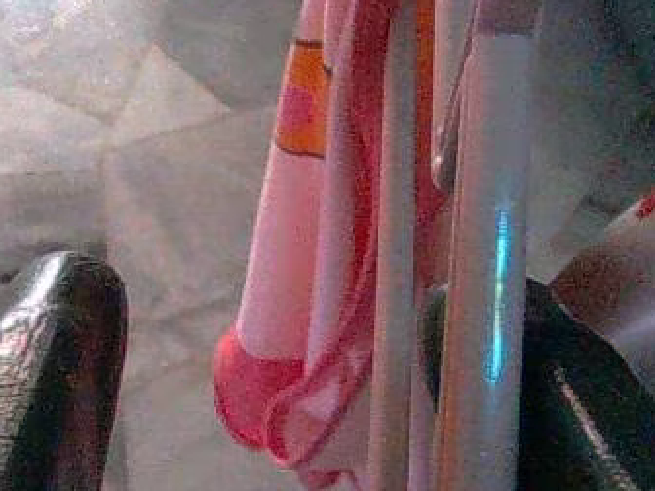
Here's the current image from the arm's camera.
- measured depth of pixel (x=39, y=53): 1025 millimetres
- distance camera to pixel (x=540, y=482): 70 millimetres
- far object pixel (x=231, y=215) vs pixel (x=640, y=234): Pixel (x=231, y=215)
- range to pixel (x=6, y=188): 913 millimetres
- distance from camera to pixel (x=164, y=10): 1072 millimetres
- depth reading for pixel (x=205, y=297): 853 millimetres
